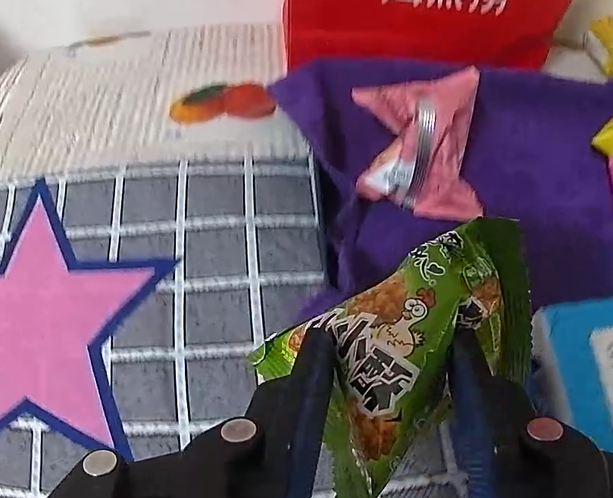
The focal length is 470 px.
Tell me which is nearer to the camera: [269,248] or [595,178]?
[269,248]

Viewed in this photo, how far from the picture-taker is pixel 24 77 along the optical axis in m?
0.361

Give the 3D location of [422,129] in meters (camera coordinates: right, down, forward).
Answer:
(0.064, -0.067, 0.250)

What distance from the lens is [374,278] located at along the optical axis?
253 mm

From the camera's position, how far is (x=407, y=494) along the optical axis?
19.4cm

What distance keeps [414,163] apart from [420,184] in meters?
0.015

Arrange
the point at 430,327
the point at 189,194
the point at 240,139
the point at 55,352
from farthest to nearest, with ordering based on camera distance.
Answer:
the point at 240,139 → the point at 189,194 → the point at 55,352 → the point at 430,327

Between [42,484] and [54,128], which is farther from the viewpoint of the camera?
[54,128]

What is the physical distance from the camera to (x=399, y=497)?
0.636 feet

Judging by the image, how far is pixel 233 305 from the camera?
248 mm

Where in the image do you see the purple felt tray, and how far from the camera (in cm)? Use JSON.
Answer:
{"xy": [534, 167], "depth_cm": 30.5}

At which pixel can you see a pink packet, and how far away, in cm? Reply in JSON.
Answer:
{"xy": [417, 152], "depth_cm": 25.5}

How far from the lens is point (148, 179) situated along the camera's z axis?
28.9cm

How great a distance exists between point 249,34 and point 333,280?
11.25 inches

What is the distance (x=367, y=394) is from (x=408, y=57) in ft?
0.980

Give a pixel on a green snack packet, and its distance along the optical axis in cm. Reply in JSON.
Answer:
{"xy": [420, 349], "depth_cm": 10.7}

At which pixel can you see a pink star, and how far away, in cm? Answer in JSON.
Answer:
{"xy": [34, 327], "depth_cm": 23.5}

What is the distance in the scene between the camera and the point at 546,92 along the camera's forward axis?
1.052 ft

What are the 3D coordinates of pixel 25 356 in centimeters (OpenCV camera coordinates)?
(-16.2, 6.2, 22.6)

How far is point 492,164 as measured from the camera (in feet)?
0.999

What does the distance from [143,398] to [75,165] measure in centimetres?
17.6
